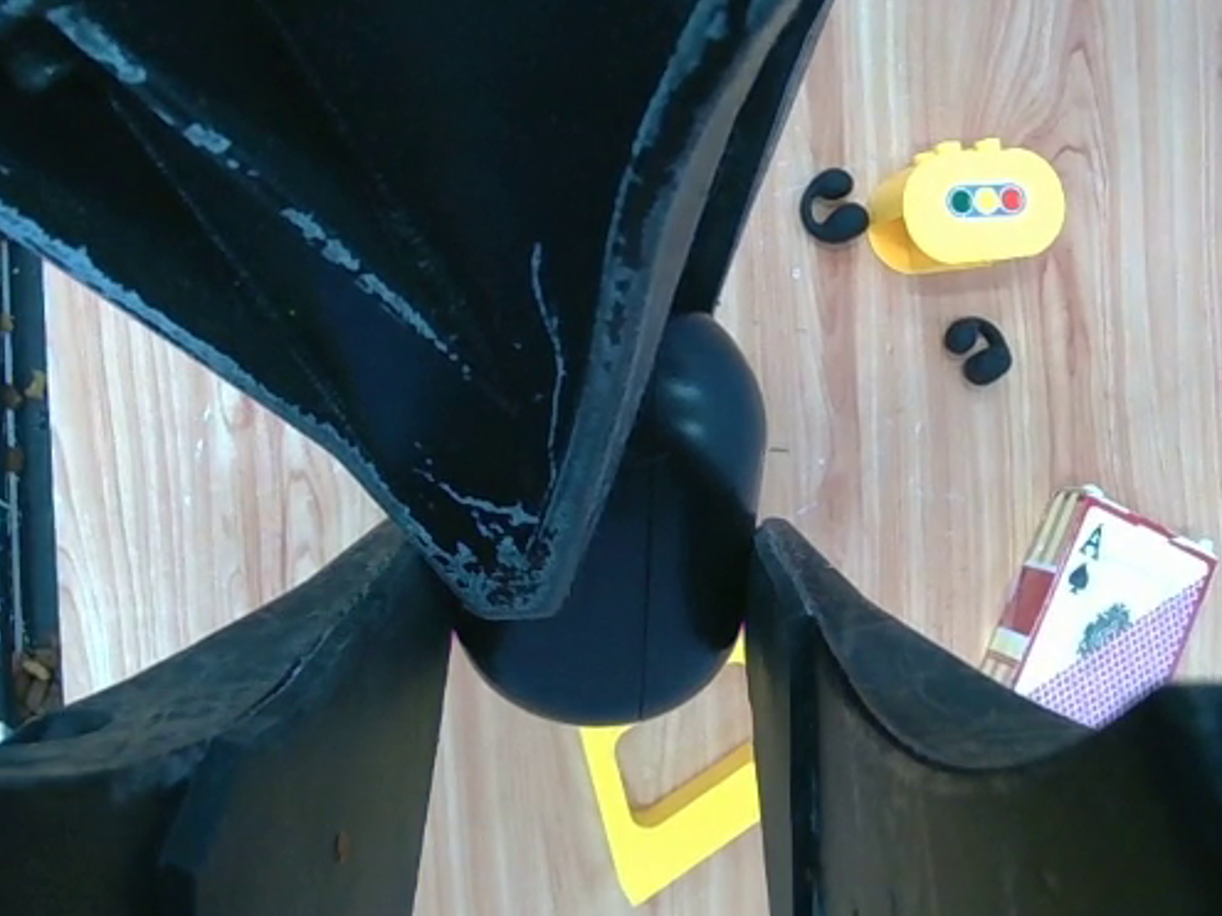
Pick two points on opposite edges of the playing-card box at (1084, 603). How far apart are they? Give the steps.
Physical span ≈ 6.8 cm
Endpoints: (1020, 575), (1180, 646)
Span in the image = √((1180 - 1020)² + (646 - 575)²) = 175 px
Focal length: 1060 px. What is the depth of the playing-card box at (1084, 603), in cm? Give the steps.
Depth = focal length × physical span / span in the image = 1060 × 6.8 / 175 = 41.2 cm
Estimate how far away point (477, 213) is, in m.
0.08
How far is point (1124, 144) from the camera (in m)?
0.42
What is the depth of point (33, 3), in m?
0.06
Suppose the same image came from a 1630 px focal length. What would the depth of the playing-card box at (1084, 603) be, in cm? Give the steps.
Depth = focal length × physical span / span in the image = 1630 × 6.8 / 175 = 63.3 cm
